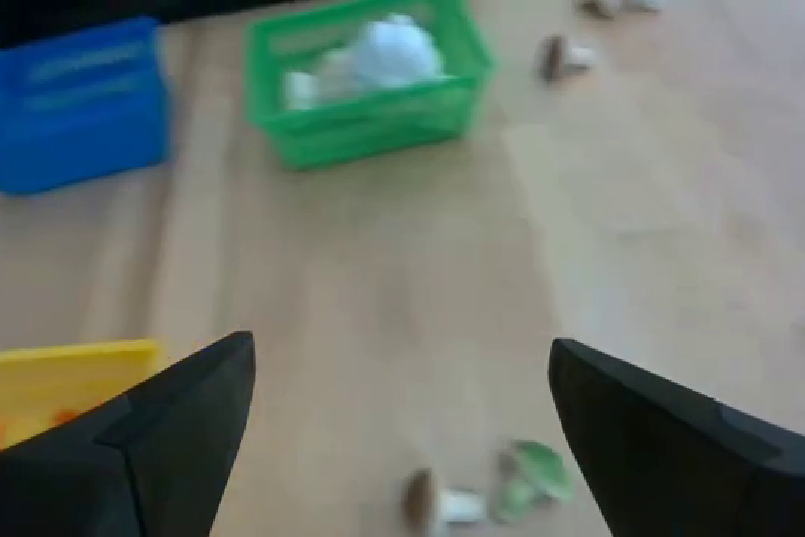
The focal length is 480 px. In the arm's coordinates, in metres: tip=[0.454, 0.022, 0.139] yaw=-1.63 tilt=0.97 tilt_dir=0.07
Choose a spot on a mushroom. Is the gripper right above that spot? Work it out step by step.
Mushroom: at (439, 506)
Where the gripper would land: (442, 480)
Gap right in the image ≈ -0.002 m
Gap up in the image ≈ -0.015 m
Image right, in the arm's axes = (cos(yaw), sin(yaw)) = (cos(-1.63), sin(-1.63)) = (-0.059, -0.998)
Image up, in the arm's axes = (-sin(yaw), cos(yaw)) = (0.998, -0.059)
Move = gap right × image right + gap up × image up = -0.002 × (-0.059, -0.998) + (-0.015) × (0.998, -0.059) = (-0.015, 0.003) m
Target = tip + move = (0.454, 0.022) + (-0.015, 0.003) = (0.439, 0.025) m
Length of the move = √((-0.015)² + 0.003²) = 0.015 m
Lined up (within 0.02 m)? 0.015 < 0.02, so yes
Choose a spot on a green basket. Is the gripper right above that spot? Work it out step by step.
Green basket: at (398, 118)
Where the gripper would land: (442, 480)
Gap right in the image ≈ -0.006 m
Gap up in the image ≈ 0.208 m
Image right, in the arm's axes = (cos(yaw), sin(yaw)) = (cos(-1.63), sin(-1.63)) = (-0.059, -0.998)
Image up, in the arm's axes = (-sin(yaw), cos(yaw)) = (0.998, -0.059)
Move = gap right × image right + gap up × image up = -0.006 × (-0.059, -0.998) + 0.208 × (0.998, -0.059) = (0.208, -0.006) m
Target = tip + move = (0.454, 0.022) + (0.208, -0.006) = (0.662, 0.016) m
Length of the move = √(0.208² + (-0.006)²) = 0.208 m
Lined up (within 0.02 m)? 0.208 ≥ 0.02, so no
